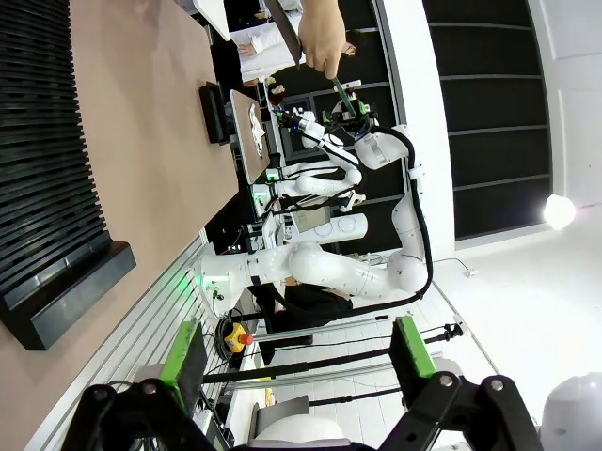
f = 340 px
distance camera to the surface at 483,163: 190.0 inches
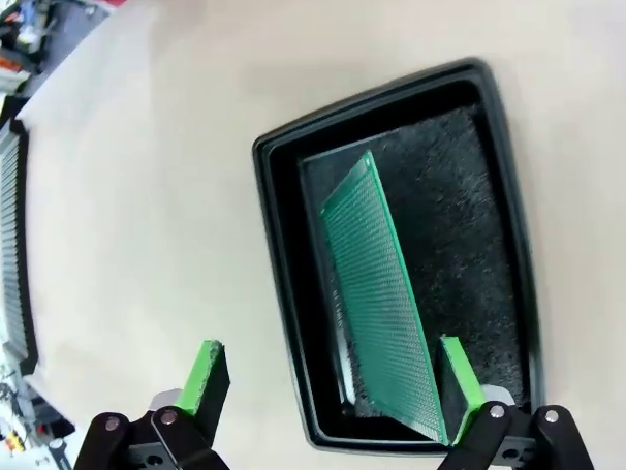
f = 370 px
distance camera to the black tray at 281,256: 8.3 inches
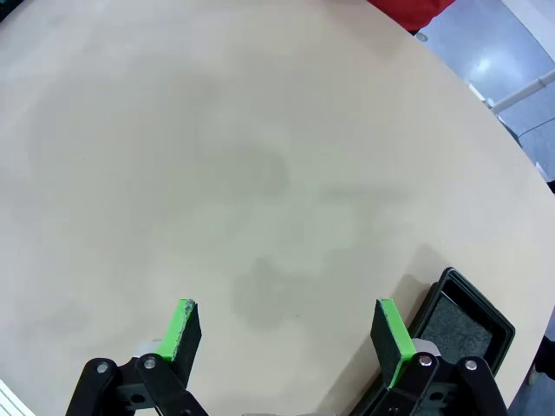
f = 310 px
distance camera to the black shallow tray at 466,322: 10.5 inches
